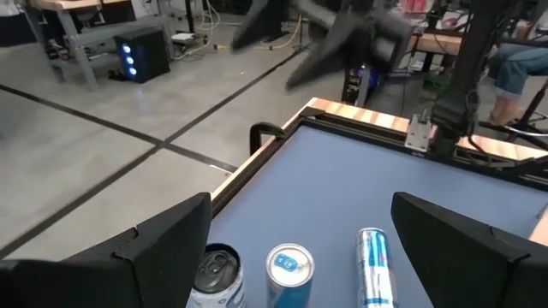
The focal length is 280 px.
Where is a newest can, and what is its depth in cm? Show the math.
Location: (375, 270)
Opposite edges: (358, 268), (391, 267)
Span in pixels = sqrt((391 - 358)^2 + (268 - 267)^2) = 33 px
Physical span ≈ 4.6 cm
Depth = focal length * physical span / span in pixels = 280 * 4.6 / 33 = 39.0 cm
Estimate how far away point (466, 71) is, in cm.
54.7
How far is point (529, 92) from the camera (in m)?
2.608
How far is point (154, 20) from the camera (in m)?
3.608
